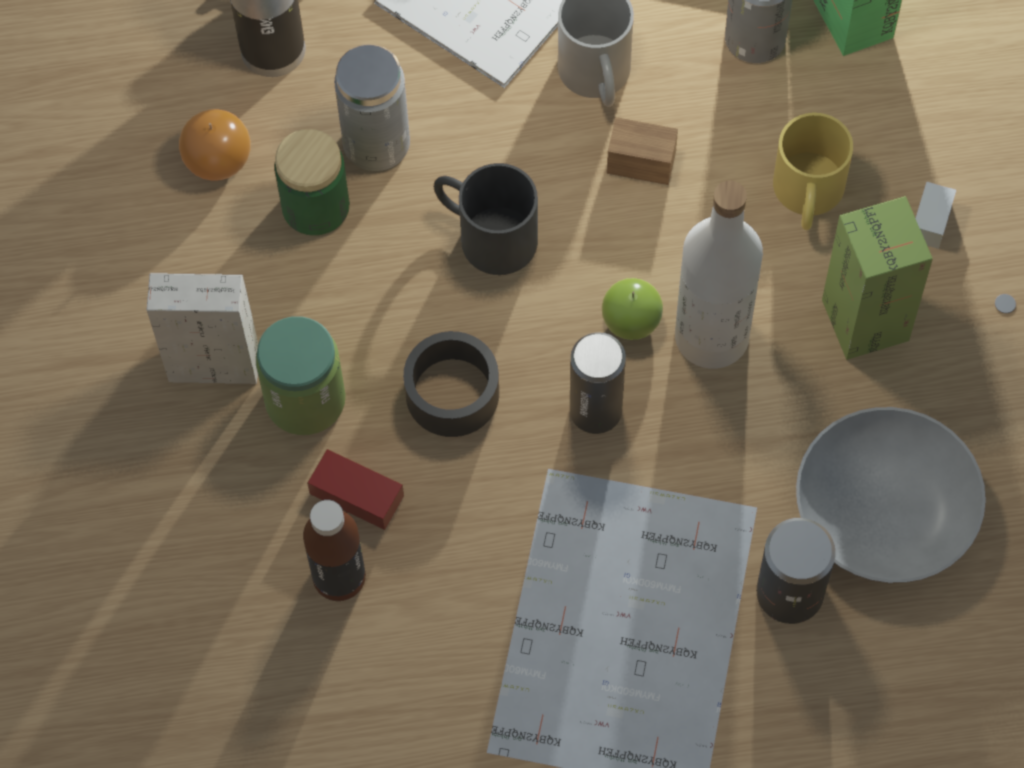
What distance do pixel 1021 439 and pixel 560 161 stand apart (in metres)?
0.556

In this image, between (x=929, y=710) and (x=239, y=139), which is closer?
(x=929, y=710)

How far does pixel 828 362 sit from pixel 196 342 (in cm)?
63.4

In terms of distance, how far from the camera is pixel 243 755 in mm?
2581

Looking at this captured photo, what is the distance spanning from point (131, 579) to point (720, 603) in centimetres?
57.5

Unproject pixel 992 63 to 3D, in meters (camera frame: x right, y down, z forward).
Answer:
(0.510, -0.340, 2.879)

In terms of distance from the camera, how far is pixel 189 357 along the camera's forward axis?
268.2 cm

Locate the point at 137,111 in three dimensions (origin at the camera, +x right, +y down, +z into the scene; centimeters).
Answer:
(-39.6, -28.8, 286.8)

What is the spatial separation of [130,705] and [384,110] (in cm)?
64.0

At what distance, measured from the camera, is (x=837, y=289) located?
2.690 m

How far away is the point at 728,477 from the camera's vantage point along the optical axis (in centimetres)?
269.0

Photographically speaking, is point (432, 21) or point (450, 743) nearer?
point (450, 743)

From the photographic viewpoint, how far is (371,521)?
266.8 cm

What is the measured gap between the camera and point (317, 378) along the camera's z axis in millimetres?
2609

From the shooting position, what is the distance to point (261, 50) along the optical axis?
2833mm

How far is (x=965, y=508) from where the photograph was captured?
265.2 cm
